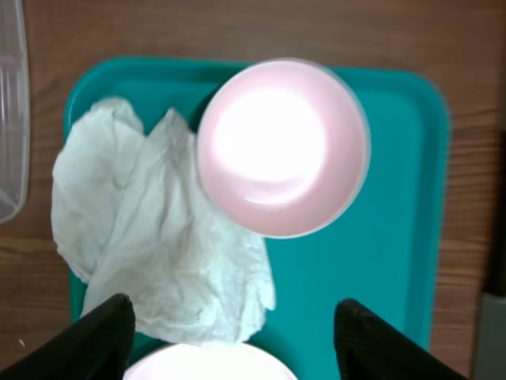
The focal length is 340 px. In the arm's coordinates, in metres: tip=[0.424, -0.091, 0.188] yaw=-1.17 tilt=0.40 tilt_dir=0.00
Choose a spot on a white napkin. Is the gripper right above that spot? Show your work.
White napkin: at (152, 246)
Spot straight below the gripper: (200, 220)
Offset right in the picture ≈ -0.035 m
Offset up in the picture ≈ -0.022 m
Picture right, in the arm's axes = (cos(yaw), sin(yaw)) = (cos(-1.17), sin(-1.17)) = (0.390, -0.921)
Picture up, in the arm's axes = (-sin(yaw), cos(yaw)) = (0.921, 0.390)
Move = offset right × picture right + offset up × picture up = -0.035 × (0.390, -0.921) + (-0.022) × (0.921, 0.390) = (-0.034, 0.024) m
Goal = tip + move = (0.424, -0.091) + (-0.034, 0.024) = (0.390, -0.067) m
Distance to move = √((-0.034)² + 0.024²) = 0.042 m
Lined up (within 0.02 m)? 0.042 ≥ 0.02, so no
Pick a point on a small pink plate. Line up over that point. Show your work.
Small pink plate: at (285, 140)
Spot straight below the gripper: (200, 220)
Offset right in the picture ≈ 0.068 m
Offset up in the picture ≈ 0.058 m
Picture right, in the arm's axes = (cos(yaw), sin(yaw)) = (cos(-1.17), sin(-1.17)) = (0.390, -0.921)
Picture up, in the arm's axes = (-sin(yaw), cos(yaw)) = (0.921, 0.390)
Move = offset right × picture right + offset up × picture up = 0.068 × (0.390, -0.921) + 0.058 × (0.921, 0.390) = (0.080, -0.040) m
Goal = tip + move = (0.424, -0.091) + (0.080, -0.040) = (0.504, -0.131) m
Distance to move = √(0.080² + (-0.040)²) = 0.089 m
Lined up to begin with (within 0.02 m)? 0.089 ≥ 0.02, so no
